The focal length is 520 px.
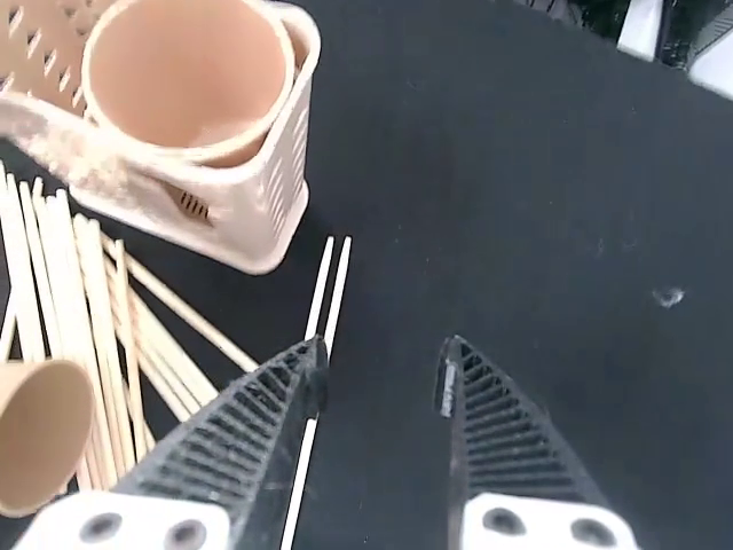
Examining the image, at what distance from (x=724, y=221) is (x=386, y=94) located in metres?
0.250

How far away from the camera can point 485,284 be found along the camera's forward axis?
341 millimetres

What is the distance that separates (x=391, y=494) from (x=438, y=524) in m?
0.033

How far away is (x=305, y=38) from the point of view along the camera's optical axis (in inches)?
8.37

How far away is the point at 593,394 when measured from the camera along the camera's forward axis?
0.334m

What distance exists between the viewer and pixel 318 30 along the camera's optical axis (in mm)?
361

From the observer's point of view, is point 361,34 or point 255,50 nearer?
point 255,50

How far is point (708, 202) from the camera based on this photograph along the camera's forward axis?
36.3 cm

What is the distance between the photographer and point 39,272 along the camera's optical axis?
313 millimetres

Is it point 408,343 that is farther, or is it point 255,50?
point 408,343

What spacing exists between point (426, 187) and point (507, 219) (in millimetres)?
59

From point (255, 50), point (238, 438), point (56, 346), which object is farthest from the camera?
point (56, 346)

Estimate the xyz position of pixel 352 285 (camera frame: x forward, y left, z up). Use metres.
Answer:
(0.333, 0.005, -0.012)

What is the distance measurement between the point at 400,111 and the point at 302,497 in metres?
0.256

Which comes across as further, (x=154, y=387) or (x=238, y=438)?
(x=154, y=387)

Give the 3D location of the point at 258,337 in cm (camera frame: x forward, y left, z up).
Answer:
(32.2, 6.3, -4.3)

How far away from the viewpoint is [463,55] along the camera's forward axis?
371mm

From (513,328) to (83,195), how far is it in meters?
0.280

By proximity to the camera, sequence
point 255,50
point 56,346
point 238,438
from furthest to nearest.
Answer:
point 56,346
point 255,50
point 238,438

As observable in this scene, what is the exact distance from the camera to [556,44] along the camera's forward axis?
15.00 inches

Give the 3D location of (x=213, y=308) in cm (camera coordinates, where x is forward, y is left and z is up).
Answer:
(32.3, 9.1, -2.6)

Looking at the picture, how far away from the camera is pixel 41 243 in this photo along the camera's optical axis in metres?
0.317

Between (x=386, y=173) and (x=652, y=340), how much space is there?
0.207 meters
